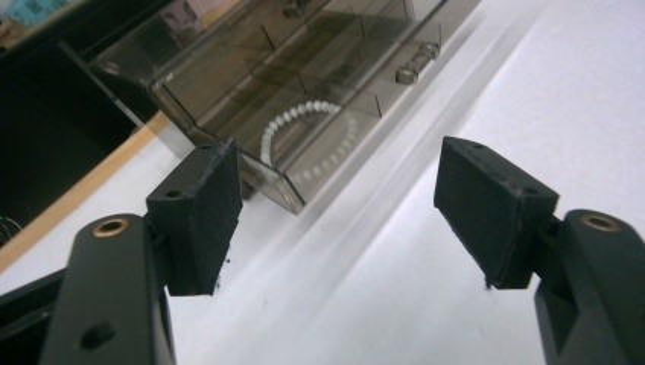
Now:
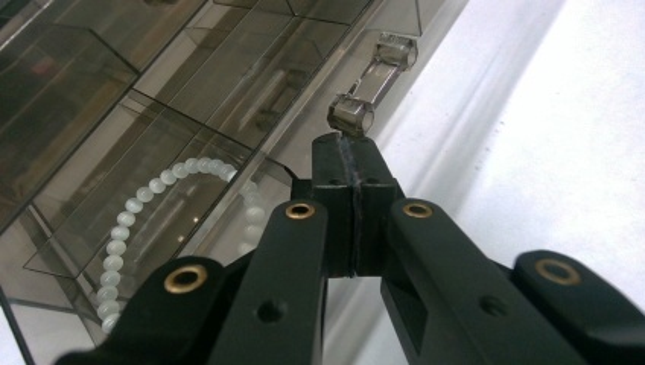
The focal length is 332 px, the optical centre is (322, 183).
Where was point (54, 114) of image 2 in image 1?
[236, 58]
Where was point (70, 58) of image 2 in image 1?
[250, 35]
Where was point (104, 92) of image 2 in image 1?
[257, 54]
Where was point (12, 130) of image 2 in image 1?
[222, 61]
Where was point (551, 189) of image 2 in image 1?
[475, 131]
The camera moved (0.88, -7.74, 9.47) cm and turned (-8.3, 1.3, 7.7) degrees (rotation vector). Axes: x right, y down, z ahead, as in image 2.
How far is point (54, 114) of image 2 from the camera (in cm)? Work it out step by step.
Same point in image 1: (236, 58)
Lens distortion: small
Corrected for the turn = (236, 58) rotated by (8.3, -1.3, -7.7) degrees = (201, 13)
Parallax in x = 201 - 54 = 147 px
Pixels from centre = 201 - 322 = -121 px
Depth = (focal length * move right - pixels from centre * move ahead) / parallax = (332 * 0.88 - (-121) * 9.47) / 147 = (292.16 - (-1145.87)) / 147 = 1438.03 / 147 = 9.8 cm
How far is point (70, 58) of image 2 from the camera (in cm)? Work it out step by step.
Same point in image 1: (250, 35)
Lens distortion: small
Corrected for the turn = (250, 35) rotated by (8.3, -1.3, -7.7) degrees = (212, -15)
Parallax in x = 212 - 70 = 142 px
Pixels from centre = 212 - 322 = -110 px
Depth = (focal length * move right - pixels from centre * move ahead) / parallax = (332 * 0.88 - (-110) * 9.47) / 142 = (292.16 - (-1041.7)) / 142 = 1333.86 / 142 = 9.4 cm
